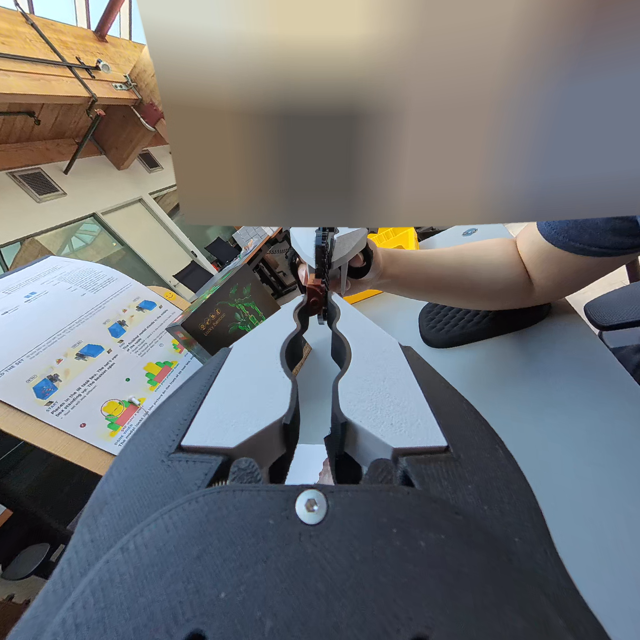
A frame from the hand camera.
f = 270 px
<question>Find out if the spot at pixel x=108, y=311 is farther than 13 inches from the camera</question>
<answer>Yes</answer>
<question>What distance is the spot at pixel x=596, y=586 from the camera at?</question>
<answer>7.7 inches</answer>
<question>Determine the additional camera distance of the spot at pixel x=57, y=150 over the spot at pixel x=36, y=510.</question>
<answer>120.8 inches</answer>
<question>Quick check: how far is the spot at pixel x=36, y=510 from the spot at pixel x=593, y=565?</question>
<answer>52.2 inches</answer>
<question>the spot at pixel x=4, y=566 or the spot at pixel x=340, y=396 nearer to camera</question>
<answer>The spot at pixel x=340, y=396</answer>
